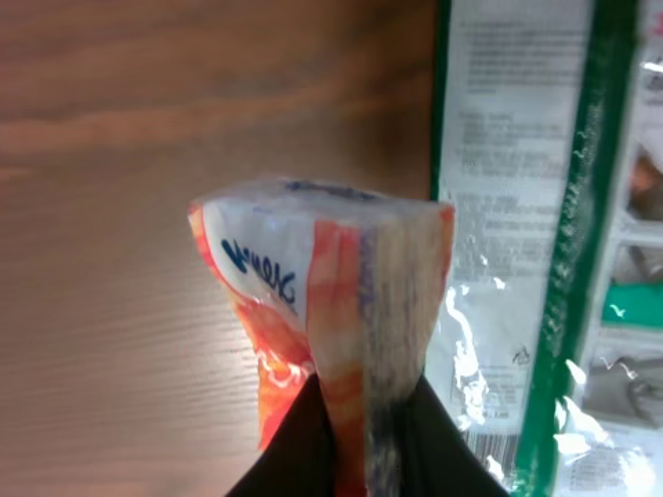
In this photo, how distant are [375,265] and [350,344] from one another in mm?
13

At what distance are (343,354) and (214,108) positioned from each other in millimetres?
156

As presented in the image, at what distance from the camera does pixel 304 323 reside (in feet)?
0.266

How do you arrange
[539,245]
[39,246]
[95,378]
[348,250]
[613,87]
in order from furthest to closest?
1. [95,378]
2. [39,246]
3. [539,245]
4. [613,87]
5. [348,250]

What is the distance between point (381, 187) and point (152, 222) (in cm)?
10.8

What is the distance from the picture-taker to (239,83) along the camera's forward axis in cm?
19.3

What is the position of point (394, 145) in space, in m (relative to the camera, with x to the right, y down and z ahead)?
(0.028, -0.045, 0.195)

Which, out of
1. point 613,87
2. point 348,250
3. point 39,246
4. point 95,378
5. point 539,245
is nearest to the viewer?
point 348,250

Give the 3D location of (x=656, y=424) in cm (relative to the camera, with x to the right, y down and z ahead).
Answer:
(15.1, 8.2, 19.7)

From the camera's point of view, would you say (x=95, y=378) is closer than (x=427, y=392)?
No

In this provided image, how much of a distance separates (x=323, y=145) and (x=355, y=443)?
0.146m

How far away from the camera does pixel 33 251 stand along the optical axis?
0.734ft

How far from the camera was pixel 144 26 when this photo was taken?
189 millimetres

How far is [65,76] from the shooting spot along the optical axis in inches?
7.80

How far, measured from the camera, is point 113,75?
0.196m

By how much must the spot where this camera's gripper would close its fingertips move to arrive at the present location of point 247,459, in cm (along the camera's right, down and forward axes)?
(-5.2, 8.3, 15.7)

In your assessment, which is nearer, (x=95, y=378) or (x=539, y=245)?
(x=539, y=245)

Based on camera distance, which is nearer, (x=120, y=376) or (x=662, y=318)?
(x=662, y=318)

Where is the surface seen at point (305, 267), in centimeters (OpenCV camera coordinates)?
(-0.4, 0.3, 7.8)

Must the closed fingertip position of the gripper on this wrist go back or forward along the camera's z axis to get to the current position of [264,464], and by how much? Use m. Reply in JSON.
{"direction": "back", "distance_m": 0.034}

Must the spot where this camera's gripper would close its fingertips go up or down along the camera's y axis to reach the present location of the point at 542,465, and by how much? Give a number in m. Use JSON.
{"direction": "down", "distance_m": 0.075}

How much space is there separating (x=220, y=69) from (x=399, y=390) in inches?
6.42

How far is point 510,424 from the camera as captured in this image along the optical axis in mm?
214

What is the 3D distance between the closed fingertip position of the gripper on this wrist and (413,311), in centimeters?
2.8

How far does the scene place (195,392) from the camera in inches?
9.50

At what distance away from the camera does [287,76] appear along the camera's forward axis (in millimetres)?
190

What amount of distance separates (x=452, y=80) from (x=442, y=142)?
2.5cm
